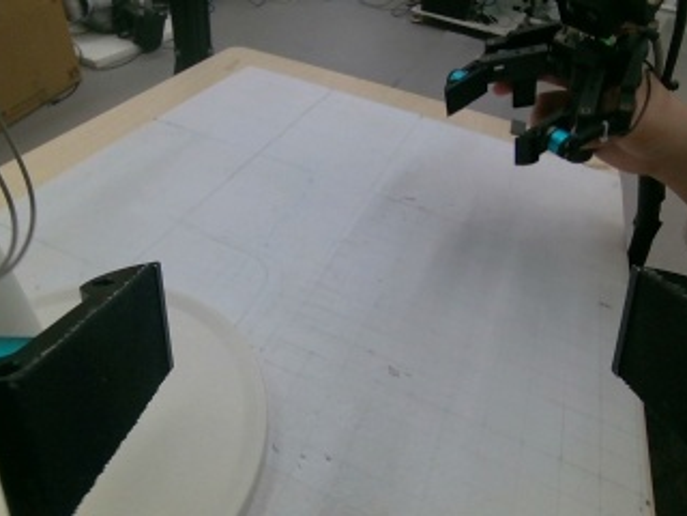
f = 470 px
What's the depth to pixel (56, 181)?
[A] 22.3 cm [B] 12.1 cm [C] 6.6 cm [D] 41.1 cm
[D]
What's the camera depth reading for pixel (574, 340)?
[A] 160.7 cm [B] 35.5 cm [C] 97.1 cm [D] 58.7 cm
[B]
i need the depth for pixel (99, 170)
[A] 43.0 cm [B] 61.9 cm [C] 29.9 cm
[A]
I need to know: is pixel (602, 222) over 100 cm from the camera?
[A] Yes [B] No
[B]
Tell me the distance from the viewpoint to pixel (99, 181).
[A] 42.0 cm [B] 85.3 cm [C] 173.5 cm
[A]
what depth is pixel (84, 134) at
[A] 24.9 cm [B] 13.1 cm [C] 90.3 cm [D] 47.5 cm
[D]
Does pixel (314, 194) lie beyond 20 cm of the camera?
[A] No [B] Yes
[B]
